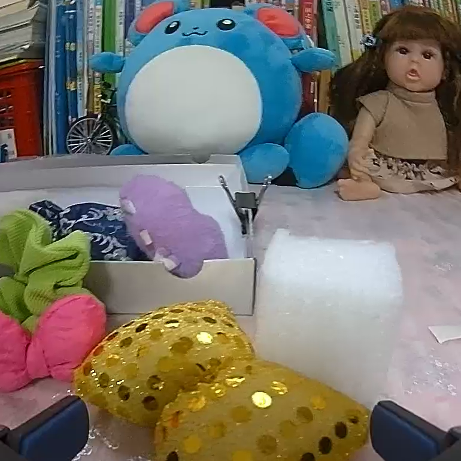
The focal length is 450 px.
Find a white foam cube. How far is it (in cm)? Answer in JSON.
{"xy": [329, 295], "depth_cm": 15.6}
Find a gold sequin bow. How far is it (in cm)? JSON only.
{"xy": [214, 385], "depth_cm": 14.9}
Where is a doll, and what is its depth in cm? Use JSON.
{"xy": [413, 123], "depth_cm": 44.4}
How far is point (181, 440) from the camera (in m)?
0.133
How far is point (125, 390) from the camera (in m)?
0.163
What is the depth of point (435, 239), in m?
0.355
